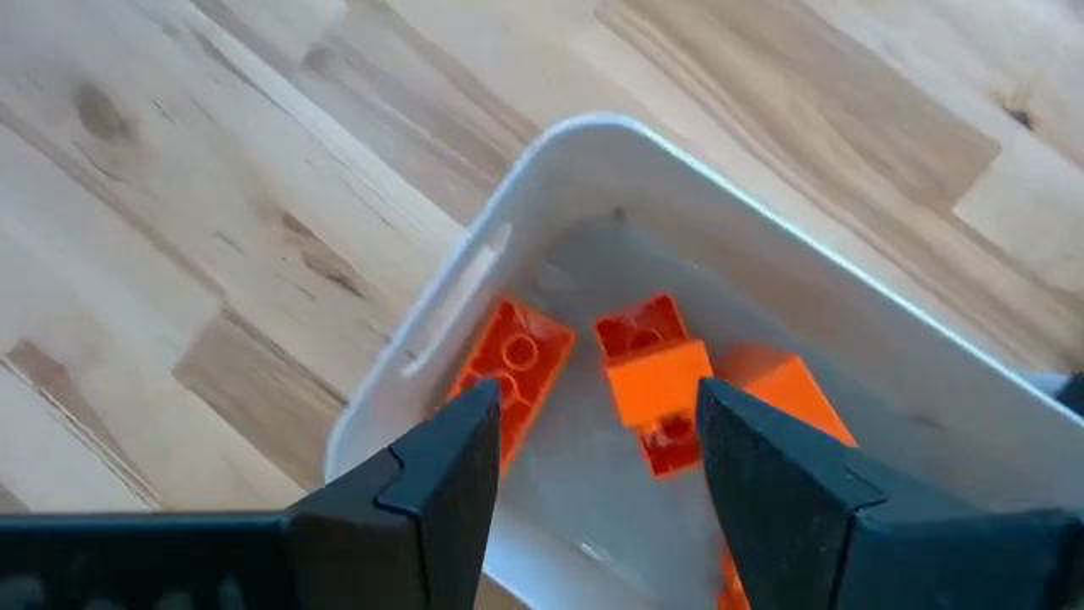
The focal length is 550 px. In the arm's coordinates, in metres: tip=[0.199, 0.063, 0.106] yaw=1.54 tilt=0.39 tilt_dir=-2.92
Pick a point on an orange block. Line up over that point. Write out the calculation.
Orange block: at (520, 349)
Where the gripper would land: (607, 370)
Offset right in the image ≈ -0.033 m
Offset up in the image ≈ 0.004 m
Image right, in the arm's axes = (cos(yaw), sin(yaw)) = (cos(1.54), sin(1.54)) = (0.031, 1.000)
Image up, in the arm's axes = (-sin(yaw), cos(yaw)) = (-1.000, 0.031)
Move = offset right × image right + offset up × image up = -0.033 × (0.031, 1.000) + 0.004 × (-1.000, 0.031) = (-0.005, -0.033) m
Goal = tip + move = (0.199, 0.063) + (-0.005, -0.033) = (0.194, 0.030) m
Length of the move = √((-0.005)² + (-0.033)²) = 0.033 m
Lined up already (within 0.02 m)? 0.033 ≥ 0.02, so no
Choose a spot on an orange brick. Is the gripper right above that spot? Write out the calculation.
Orange brick: at (652, 378)
Where the gripper would land: (607, 370)
Offset right in the image ≈ 0.014 m
Offset up in the image ≈ -0.003 m
Image right, in the arm's axes = (cos(yaw), sin(yaw)) = (cos(1.54), sin(1.54)) = (0.031, 1.000)
Image up, in the arm's axes = (-sin(yaw), cos(yaw)) = (-1.000, 0.031)
Move = offset right × image right + offset up × image up = 0.014 × (0.031, 1.000) + (-0.003) × (-1.000, 0.031) = (0.003, 0.014) m
Goal = tip + move = (0.199, 0.063) + (0.003, 0.014) = (0.202, 0.077) m
Length of the move = √(0.003² + 0.014²) = 0.014 m
Lined up (within 0.02 m)? 0.014 < 0.02, so yes
